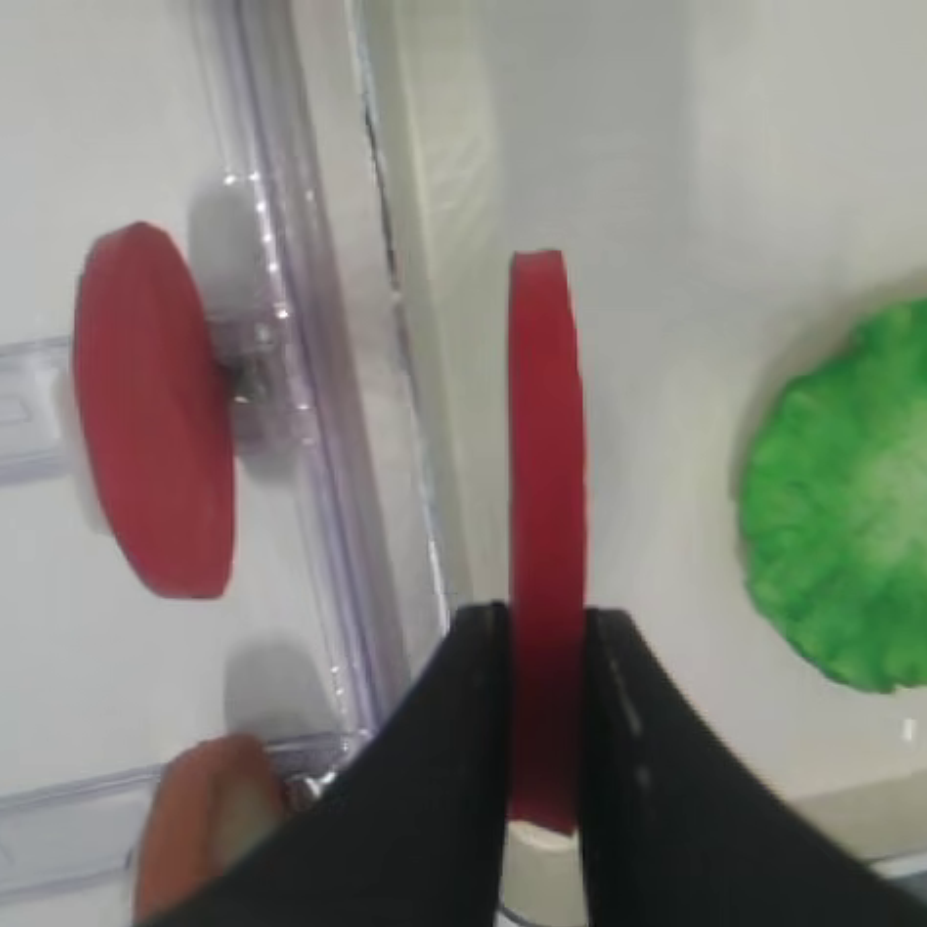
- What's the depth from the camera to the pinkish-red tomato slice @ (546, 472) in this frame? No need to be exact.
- 107 millimetres
